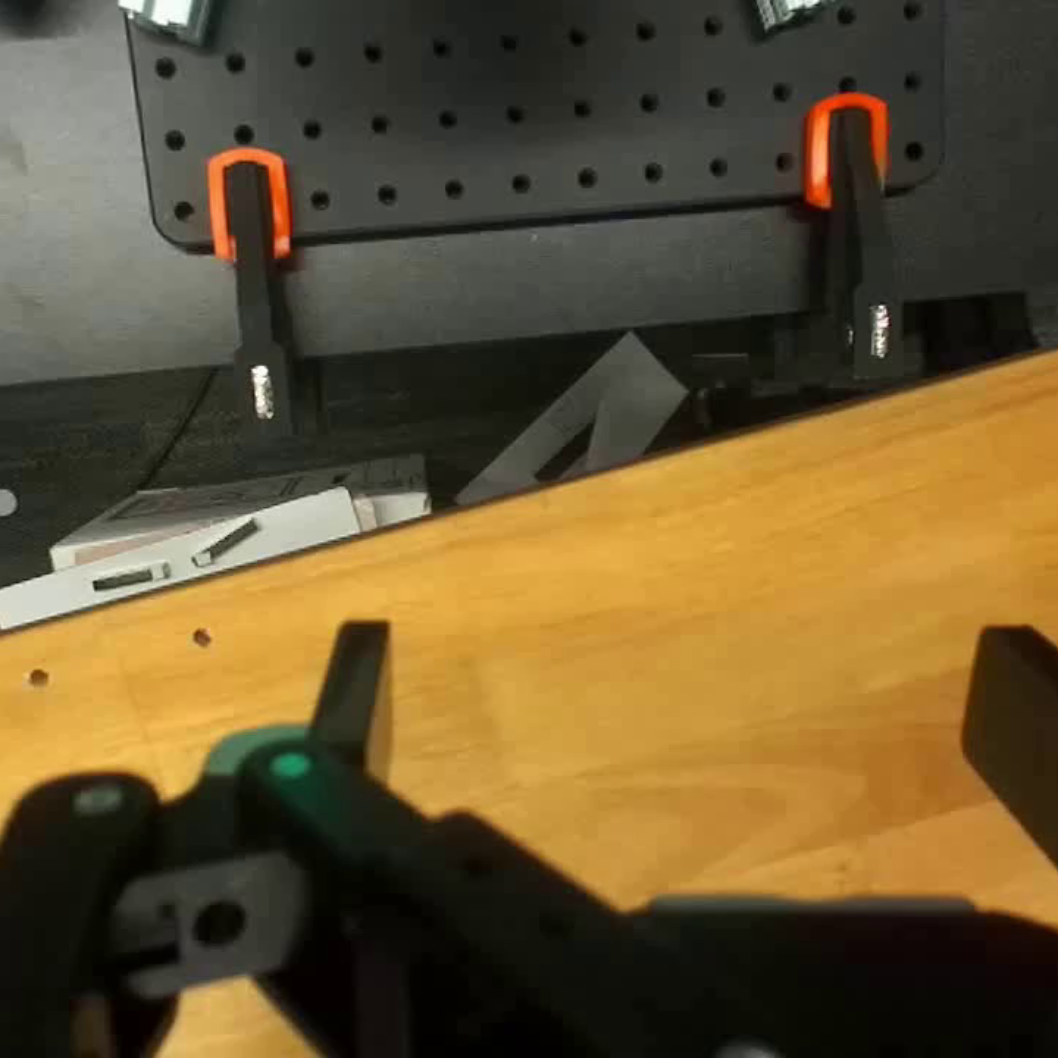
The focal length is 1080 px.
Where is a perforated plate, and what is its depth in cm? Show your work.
Location: (459, 115)
Edge pixels: (142, 131), (941, 71)
Size in pixels = √((941 − 142)² + (131 − 71)²) = 801 px
Real size ≈ 31.4 cm
Distance = focal length × real size ÷ size in pixels = 1080 × 31.4 ÷ 801 = 42.3 cm
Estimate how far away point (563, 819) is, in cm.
56.1
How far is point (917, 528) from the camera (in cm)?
54.8
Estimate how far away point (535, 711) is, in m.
0.550
